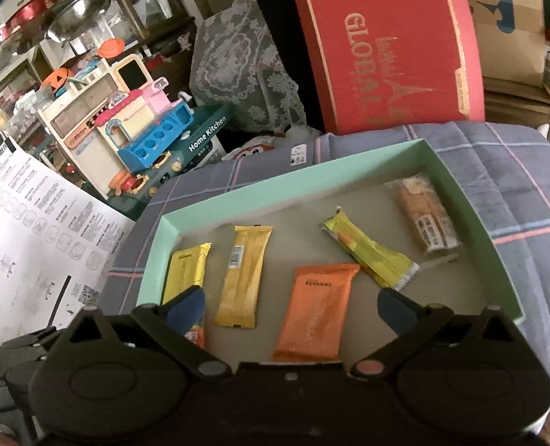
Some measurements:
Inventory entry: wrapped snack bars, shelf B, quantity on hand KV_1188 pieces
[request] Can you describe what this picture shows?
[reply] A robot gripper faces a shallow mint-green box holding several wrapped bars, set on a plaid cloth with a toy, a red box and household clutter behind it.
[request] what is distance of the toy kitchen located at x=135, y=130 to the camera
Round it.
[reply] 77 cm
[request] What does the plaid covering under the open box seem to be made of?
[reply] Woven fabric
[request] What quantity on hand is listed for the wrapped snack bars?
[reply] KV_1188 pieces
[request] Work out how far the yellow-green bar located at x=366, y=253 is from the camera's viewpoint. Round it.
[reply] 26 cm
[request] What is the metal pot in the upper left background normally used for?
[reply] It is normally used for cooking food.
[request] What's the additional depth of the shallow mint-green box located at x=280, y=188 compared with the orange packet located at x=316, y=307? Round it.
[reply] 10 cm
